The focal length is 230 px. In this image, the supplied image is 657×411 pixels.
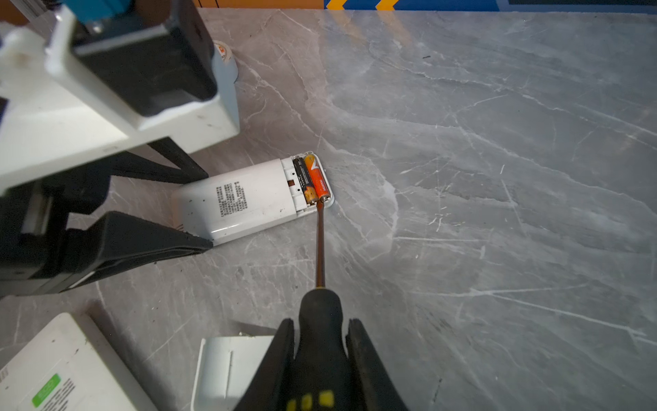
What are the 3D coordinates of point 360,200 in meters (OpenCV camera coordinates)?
(0.035, 0.001, 0.205)

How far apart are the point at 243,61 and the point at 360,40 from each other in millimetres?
173

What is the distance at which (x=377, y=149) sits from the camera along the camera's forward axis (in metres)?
0.232

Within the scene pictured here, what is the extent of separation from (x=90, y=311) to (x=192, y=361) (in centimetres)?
9.4

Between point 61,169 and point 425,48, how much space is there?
0.379 meters

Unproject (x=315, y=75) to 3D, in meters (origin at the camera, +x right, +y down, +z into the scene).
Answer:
(-0.007, -0.153, 0.304)

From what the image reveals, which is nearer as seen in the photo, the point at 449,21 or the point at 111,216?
the point at 111,216

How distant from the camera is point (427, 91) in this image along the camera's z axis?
10.67 inches

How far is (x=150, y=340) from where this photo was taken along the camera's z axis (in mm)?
163

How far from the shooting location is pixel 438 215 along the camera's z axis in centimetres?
19.3

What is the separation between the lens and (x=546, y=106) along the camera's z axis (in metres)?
0.245

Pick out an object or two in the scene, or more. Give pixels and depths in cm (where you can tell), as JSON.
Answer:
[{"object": "orange-red battery", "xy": [317, 180], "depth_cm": 19.6}, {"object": "screwdriver", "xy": [320, 249]}]

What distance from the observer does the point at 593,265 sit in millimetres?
165

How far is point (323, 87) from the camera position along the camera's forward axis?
11.41 inches

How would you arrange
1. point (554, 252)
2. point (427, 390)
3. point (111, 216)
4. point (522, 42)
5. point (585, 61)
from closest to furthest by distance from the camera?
1. point (111, 216)
2. point (427, 390)
3. point (554, 252)
4. point (585, 61)
5. point (522, 42)

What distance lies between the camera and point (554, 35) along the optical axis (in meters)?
0.309

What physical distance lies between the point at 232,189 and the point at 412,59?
0.918ft

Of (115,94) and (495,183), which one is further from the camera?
(495,183)
